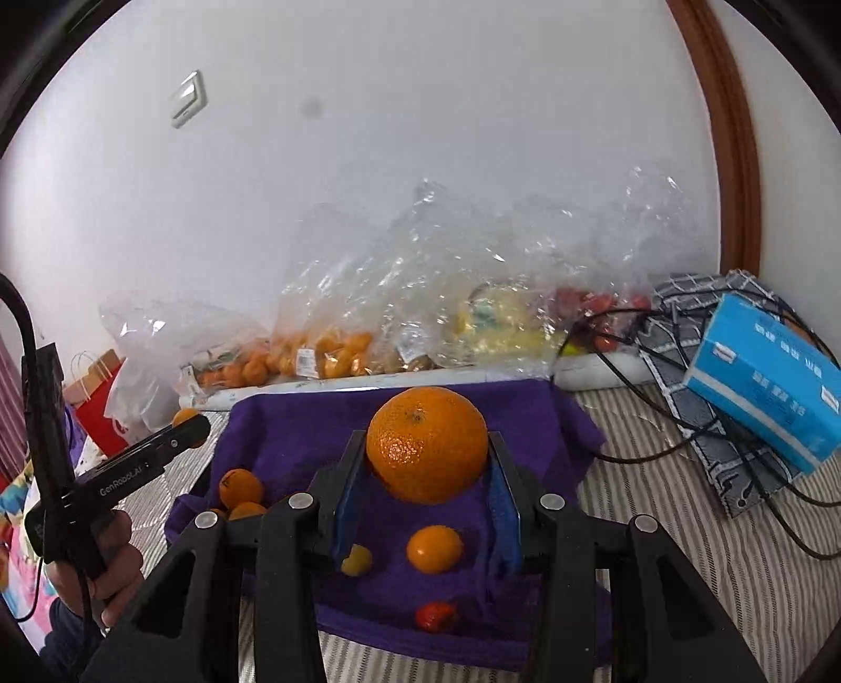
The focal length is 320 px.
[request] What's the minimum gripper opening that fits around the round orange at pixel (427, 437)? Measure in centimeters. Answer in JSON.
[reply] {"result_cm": 4.0}
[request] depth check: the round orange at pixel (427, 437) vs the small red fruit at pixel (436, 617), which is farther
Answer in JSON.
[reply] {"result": "small red fruit"}
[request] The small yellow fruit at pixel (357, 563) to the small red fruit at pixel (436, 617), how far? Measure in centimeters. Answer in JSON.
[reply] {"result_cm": 6.7}
